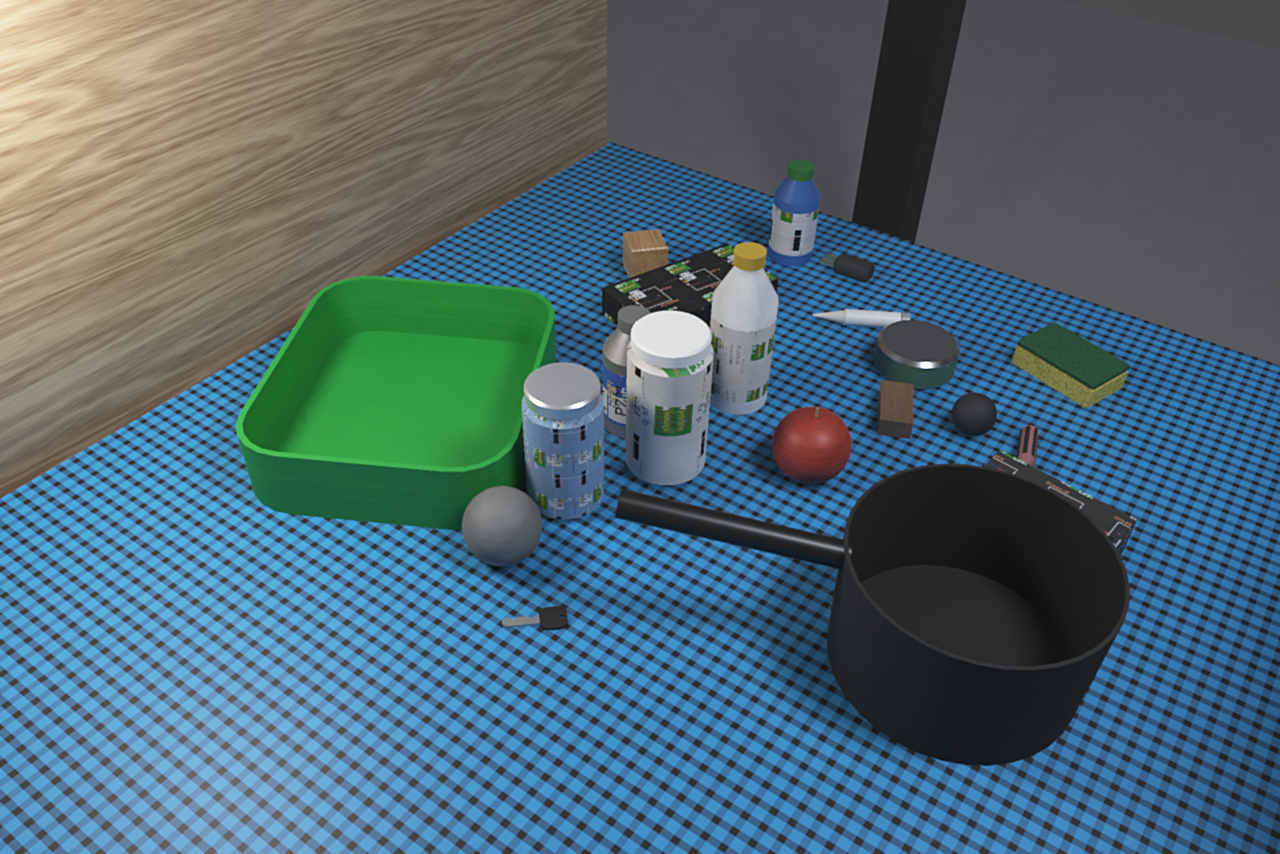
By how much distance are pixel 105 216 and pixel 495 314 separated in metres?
0.375

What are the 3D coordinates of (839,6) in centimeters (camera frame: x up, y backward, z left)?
(189.1, -478.8, -89.7)

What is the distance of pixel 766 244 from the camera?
1.322 metres

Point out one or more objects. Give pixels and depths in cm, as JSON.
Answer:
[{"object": "jar", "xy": [668, 397], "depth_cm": 90.9}]

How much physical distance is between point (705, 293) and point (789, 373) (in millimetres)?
133

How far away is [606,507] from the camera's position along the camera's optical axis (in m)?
0.959

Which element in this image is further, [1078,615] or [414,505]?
[414,505]

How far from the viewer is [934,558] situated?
2.962ft

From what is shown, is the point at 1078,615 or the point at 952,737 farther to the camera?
the point at 1078,615

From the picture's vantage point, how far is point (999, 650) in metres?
0.840

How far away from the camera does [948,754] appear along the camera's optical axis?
761mm

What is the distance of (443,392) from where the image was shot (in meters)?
1.077

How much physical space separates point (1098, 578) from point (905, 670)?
0.181 meters

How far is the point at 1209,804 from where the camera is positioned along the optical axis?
745 mm

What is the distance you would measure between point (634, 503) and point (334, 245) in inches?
23.83

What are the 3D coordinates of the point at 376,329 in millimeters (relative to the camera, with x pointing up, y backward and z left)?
(106, -1155, 286)

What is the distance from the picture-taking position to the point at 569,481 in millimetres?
910

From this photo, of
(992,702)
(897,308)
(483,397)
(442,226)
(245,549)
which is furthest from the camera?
(442,226)
